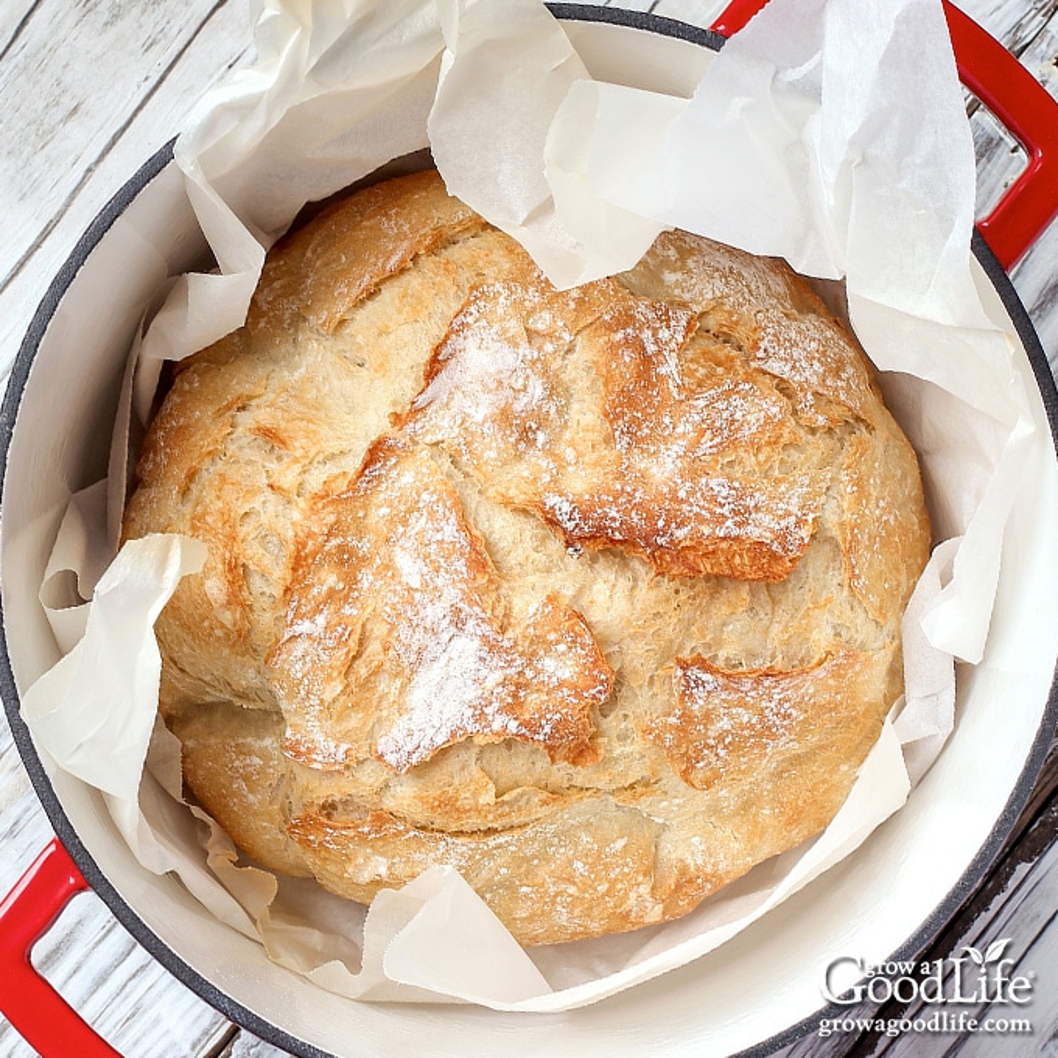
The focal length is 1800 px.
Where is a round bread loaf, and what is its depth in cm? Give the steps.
Position in the image: (529, 565)
Opposite edges: (137, 497), (896, 634)
Apparent span = sqrt((896 - 137)^2 + (634 - 497)^2) = 771 px
Physical span ≈ 20.5 cm
Distance from the camera = focal length * physical span / apparent span = 1800 * 20.5 / 771 = 47.9 cm
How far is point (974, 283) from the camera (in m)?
0.456
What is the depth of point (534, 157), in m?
0.468
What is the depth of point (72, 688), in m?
0.450
